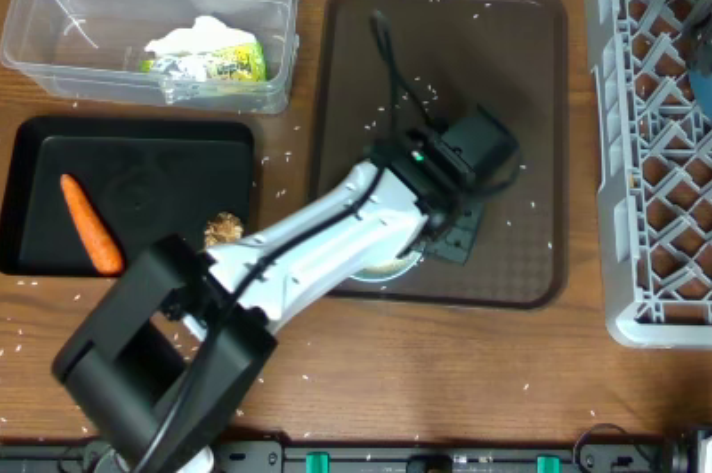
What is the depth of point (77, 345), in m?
0.466
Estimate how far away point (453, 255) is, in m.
0.771
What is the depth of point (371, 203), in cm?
56.1
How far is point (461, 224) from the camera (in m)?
0.776
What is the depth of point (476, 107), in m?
0.671
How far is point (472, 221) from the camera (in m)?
0.775
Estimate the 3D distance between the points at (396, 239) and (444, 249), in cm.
20.7
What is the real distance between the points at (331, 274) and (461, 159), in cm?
18.6
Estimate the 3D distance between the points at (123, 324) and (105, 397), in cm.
4.4
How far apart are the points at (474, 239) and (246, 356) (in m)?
0.376
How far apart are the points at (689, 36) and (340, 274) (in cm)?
35.9
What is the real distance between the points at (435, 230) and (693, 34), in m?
0.272
